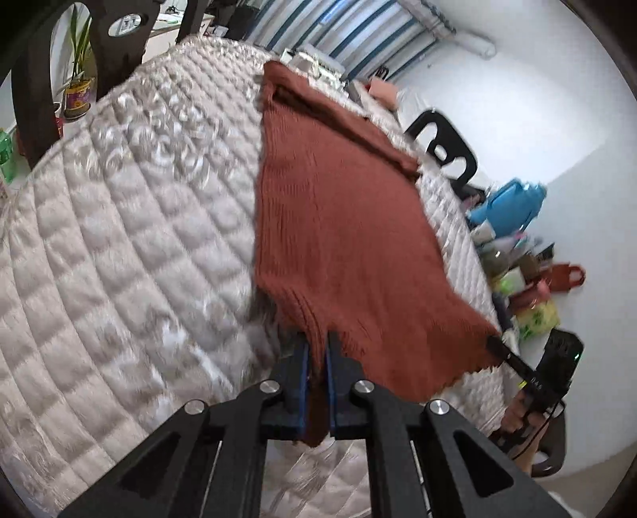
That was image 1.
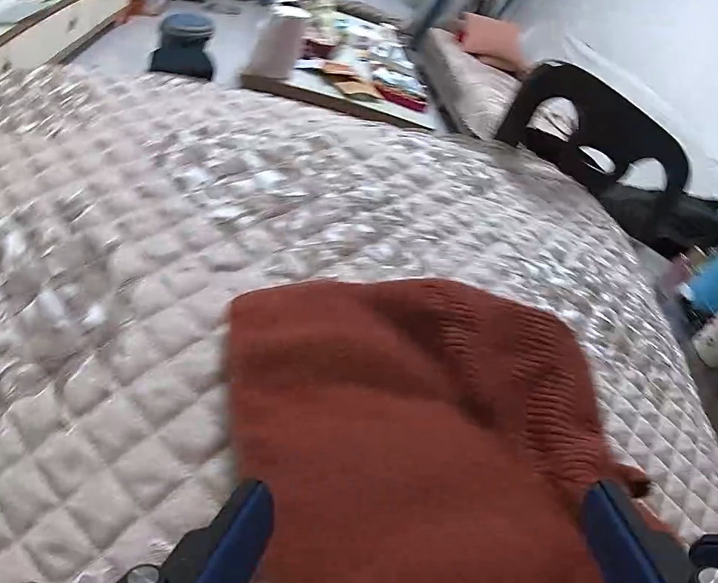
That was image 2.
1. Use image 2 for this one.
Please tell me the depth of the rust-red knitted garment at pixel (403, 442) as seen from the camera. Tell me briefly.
Roughly 7 inches from the viewpoint.
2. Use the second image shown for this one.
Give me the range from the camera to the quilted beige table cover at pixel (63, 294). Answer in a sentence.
It's roughly 9 inches from the lens.
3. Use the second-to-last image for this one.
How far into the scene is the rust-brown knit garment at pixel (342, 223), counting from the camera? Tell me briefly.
9 inches, roughly.
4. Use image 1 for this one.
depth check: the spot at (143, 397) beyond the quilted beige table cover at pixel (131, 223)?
no
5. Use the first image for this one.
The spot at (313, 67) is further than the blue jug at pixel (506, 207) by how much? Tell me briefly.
Approximately 22 inches.
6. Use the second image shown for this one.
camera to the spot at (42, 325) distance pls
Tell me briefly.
Maybe 8 inches.
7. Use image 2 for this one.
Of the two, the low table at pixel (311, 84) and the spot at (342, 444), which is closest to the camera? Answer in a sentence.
The closer one is the spot at (342, 444).
